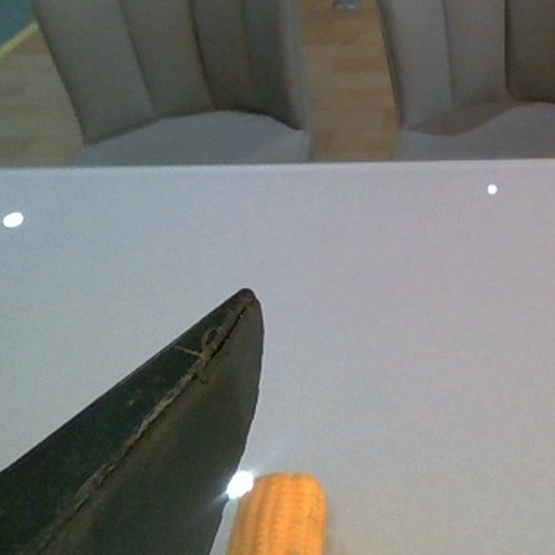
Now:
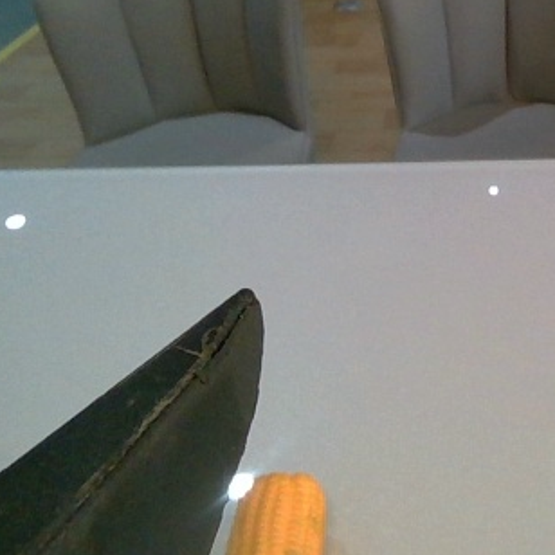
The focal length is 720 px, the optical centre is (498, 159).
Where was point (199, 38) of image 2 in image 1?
[197, 37]
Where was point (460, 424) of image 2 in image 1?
[460, 424]
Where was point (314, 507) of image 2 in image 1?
[314, 507]
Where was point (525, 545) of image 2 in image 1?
[525, 545]
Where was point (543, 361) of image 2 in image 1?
[543, 361]
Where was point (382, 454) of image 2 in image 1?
[382, 454]
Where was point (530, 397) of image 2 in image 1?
[530, 397]
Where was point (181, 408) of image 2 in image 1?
on the gripper
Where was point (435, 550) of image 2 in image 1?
[435, 550]
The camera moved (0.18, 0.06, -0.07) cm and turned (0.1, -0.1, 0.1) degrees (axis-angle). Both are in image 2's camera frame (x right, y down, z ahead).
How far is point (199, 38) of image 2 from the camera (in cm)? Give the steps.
Match in image 1: (197, 37)
Lens distortion: small
With the camera's turn undone = (197, 37) rotated by (-0.1, 0.1, -0.1) degrees = (198, 39)
Parallax in x = 198 - 199 = -1 px, too small to triangulate
Depth by eye ≈ 129.6 cm
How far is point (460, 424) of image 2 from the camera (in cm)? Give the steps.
Match in image 1: (460, 424)
Lens distortion: small
With the camera's turn undone = (460, 424) rotated by (-0.1, 0.1, -0.1) degrees = (462, 425)
Parallax in x = 462 - 460 = 2 px, too small to triangulate
Depth by eye ≈ 50.0 cm
